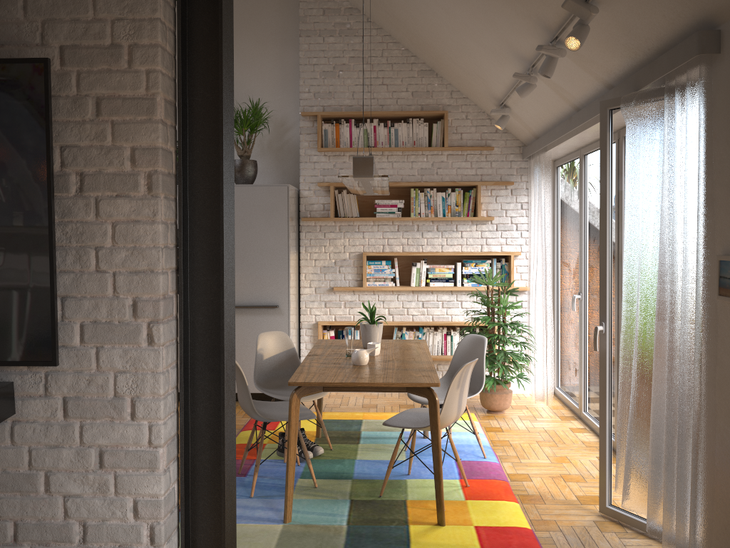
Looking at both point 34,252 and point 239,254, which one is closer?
point 34,252

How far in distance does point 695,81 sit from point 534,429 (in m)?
3.09

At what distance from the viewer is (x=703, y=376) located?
8.69 feet

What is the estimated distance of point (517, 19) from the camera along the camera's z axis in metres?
3.88

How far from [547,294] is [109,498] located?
14.3ft

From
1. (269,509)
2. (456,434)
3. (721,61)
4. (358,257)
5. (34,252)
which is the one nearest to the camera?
(34,252)

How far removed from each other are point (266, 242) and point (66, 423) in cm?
397

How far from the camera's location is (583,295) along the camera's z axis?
17.0 ft

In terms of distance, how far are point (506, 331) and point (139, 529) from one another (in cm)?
380

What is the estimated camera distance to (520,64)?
4466mm

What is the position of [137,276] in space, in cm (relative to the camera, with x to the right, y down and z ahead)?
(-65, 8, 179)

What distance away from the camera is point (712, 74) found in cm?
266

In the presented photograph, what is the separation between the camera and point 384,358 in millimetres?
3960

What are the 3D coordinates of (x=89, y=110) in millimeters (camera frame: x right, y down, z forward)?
(-781, -385, 1789)

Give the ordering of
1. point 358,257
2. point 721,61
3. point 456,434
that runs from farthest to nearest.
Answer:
point 358,257
point 456,434
point 721,61

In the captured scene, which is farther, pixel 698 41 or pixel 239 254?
pixel 239 254

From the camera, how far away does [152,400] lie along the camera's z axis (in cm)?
179

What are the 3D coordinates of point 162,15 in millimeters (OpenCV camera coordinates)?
(-577, -661, 1802)

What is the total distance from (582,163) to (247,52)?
353 centimetres

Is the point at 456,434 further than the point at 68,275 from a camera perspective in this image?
Yes

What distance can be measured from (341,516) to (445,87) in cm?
418

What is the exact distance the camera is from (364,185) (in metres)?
3.81

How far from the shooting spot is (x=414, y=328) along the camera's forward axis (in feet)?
20.7
